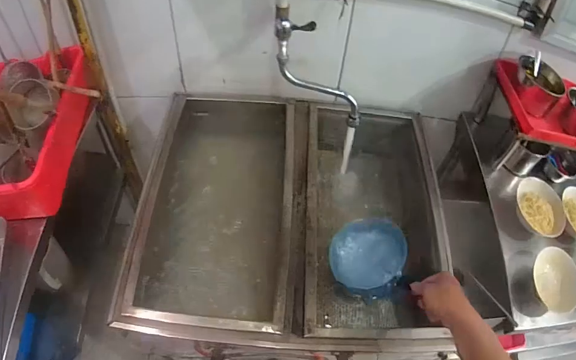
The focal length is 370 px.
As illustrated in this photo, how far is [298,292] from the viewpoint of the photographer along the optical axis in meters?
0.655

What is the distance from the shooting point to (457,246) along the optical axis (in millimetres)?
927

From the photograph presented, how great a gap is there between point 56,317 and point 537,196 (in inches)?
50.94

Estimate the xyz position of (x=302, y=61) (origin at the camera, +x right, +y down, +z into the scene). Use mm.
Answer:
(38, -284, 865)

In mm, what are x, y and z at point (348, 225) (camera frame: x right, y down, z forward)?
(131, 96, 789)

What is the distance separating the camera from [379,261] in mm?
744

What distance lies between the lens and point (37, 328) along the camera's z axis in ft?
2.564

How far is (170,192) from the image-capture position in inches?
30.43

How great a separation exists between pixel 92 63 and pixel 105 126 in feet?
0.717

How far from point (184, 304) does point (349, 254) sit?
0.346m

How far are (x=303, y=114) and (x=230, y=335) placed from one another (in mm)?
551

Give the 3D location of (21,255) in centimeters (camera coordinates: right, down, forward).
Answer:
(-51.8, 14.4, 58.4)

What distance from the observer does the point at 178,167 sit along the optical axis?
2.649 feet

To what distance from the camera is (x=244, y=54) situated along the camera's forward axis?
0.848 metres

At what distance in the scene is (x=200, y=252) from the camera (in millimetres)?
713

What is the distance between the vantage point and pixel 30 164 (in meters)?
0.551

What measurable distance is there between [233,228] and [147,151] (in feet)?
1.813
